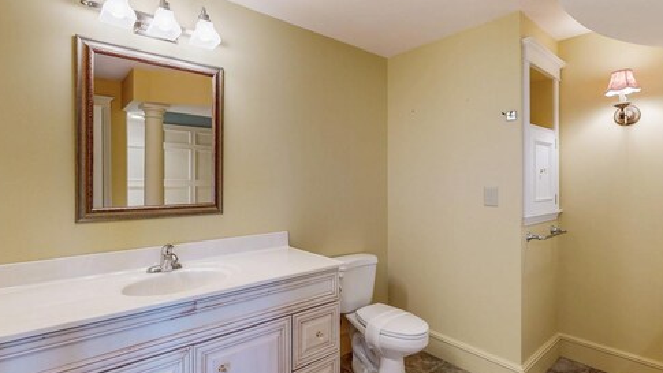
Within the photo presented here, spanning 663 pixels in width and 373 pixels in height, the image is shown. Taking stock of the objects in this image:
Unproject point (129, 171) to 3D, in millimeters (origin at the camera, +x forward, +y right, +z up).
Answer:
(1671, -995, 76)

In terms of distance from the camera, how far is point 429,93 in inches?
99.6

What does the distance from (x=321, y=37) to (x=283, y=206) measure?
1231 millimetres

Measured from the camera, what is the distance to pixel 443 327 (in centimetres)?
247

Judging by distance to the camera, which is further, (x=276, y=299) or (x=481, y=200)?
(x=481, y=200)

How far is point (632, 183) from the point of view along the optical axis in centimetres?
221

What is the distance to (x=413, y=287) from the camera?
2.66 metres

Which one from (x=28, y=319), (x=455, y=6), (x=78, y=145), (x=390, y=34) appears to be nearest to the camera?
(x=28, y=319)

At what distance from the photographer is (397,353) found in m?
2.01

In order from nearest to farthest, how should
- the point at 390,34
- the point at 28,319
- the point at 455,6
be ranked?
the point at 28,319 → the point at 455,6 → the point at 390,34

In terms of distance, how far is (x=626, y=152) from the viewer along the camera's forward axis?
2.22 meters

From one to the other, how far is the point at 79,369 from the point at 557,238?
2.87m

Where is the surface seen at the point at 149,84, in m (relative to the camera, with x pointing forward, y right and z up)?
(1.73, -0.93, 0.53)

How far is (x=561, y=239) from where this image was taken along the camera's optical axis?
2.54m

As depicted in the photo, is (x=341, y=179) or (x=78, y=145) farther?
(x=341, y=179)

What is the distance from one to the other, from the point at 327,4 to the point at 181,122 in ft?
3.61

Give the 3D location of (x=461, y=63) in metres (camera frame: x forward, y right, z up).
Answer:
(2.33, 0.91, 0.86)

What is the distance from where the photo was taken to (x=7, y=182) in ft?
4.54

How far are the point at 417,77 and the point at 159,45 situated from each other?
179 cm

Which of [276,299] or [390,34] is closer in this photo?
[276,299]

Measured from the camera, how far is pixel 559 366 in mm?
2385

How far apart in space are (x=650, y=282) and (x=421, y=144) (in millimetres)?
1689

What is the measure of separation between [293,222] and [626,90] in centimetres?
224
